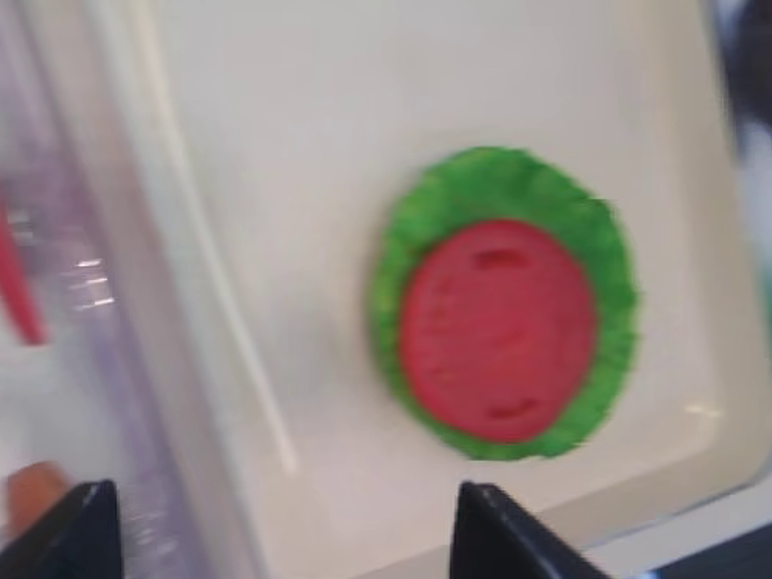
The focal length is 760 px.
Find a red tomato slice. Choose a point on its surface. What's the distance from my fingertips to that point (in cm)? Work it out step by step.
Where the fingertips would meet: pixel (289, 512), depth ≈ 12.1 cm
Red tomato slice: pixel (497, 315), depth ≈ 29.3 cm
Forward = object depth - fingertip depth = 29.3 - 12.1 = 17.2 cm
Right of the fingertips ≈ 8.1 cm
Down from the fingertips ≈ -3.6 cm
Distance = sqrt(forward^2 + right^2 + down^2) = sqrt(17.2^2 + 8.1^2 + (-3.6)^2) = 19.3 cm
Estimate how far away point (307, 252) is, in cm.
29.0
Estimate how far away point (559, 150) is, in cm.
32.3
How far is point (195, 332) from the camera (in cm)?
27.6
